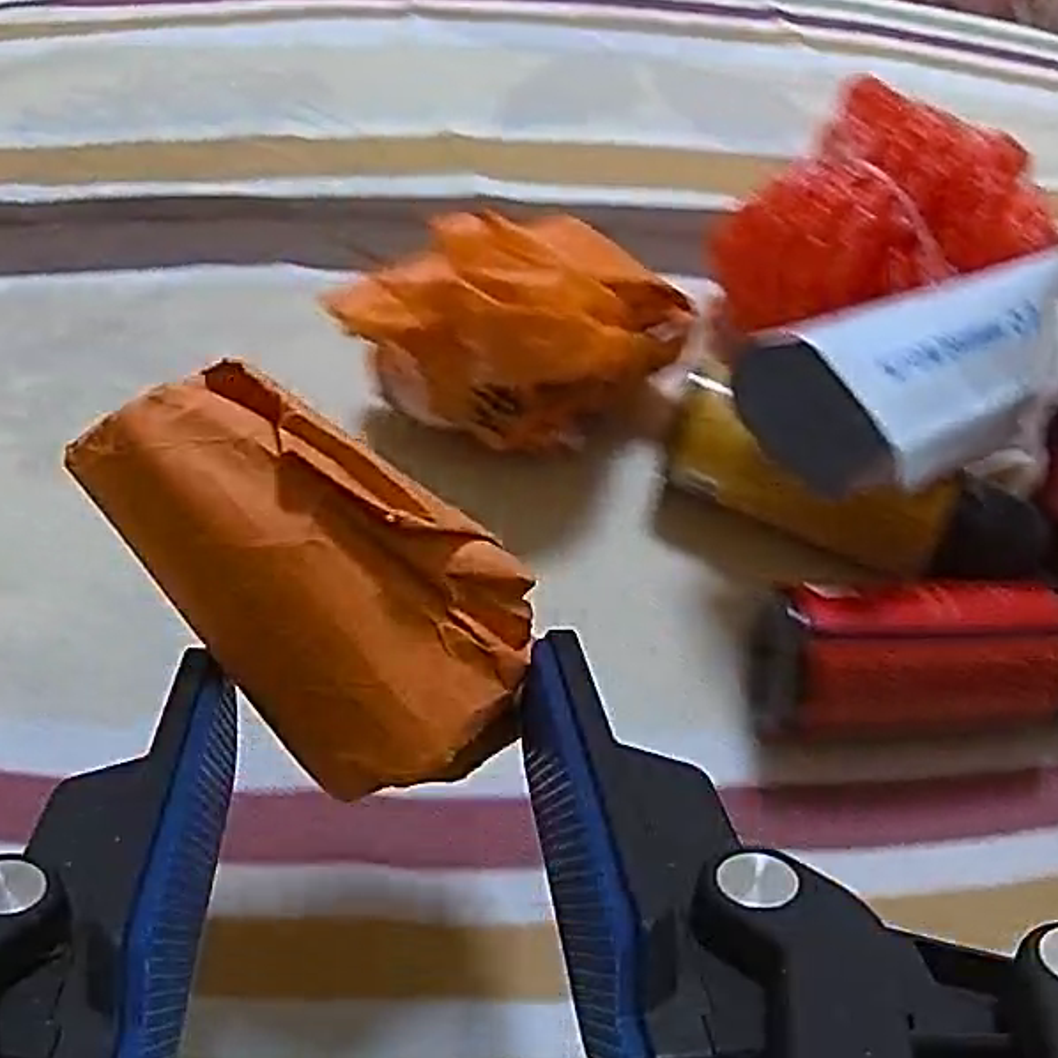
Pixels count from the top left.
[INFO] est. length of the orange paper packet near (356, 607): 5 cm
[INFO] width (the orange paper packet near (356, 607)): 3 cm
